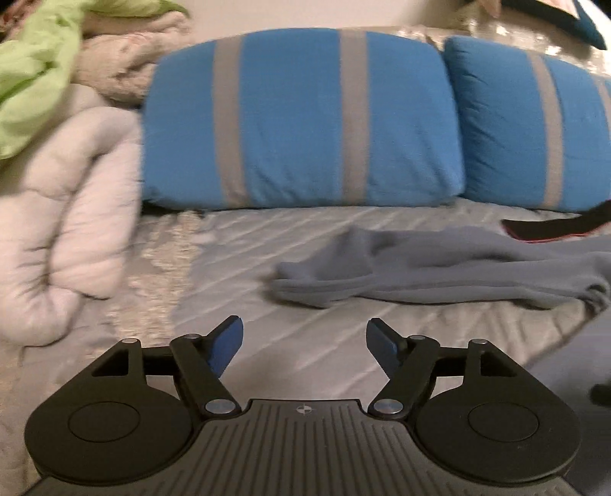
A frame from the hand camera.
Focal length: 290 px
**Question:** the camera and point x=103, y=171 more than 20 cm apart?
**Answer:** yes

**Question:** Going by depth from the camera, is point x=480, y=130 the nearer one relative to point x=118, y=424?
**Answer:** no

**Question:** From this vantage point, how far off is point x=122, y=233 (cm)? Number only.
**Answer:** 38.1

